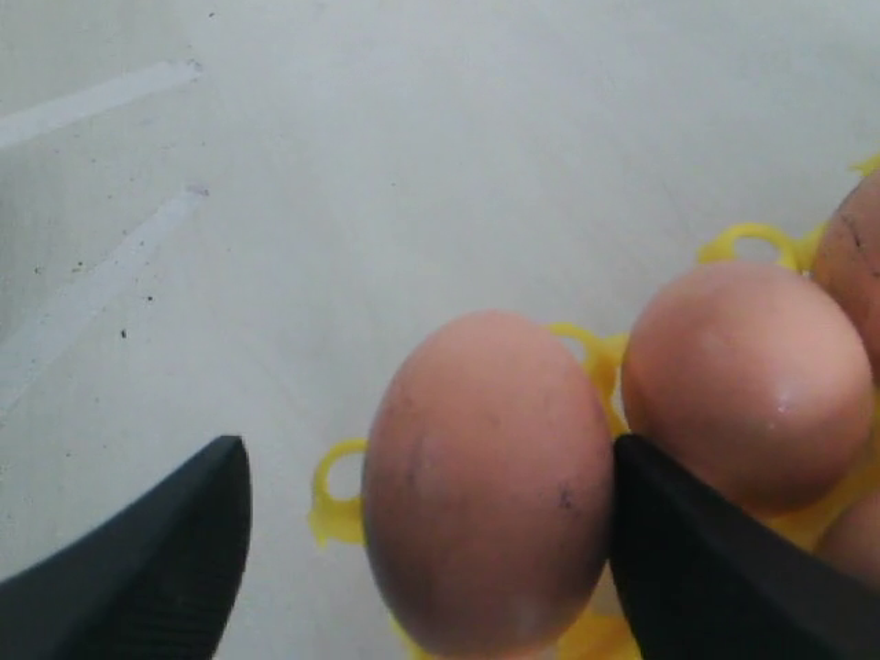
**Question:** How far sideways must you move the gripper to be aligned with the brown egg at (487, 488), in centimetres?
**Answer:** 0.7 cm right

**Question:** What's the depth of the brown egg at (487, 488) in this frame?
A: 17.7 cm
B: 9.3 cm
**Answer:** B

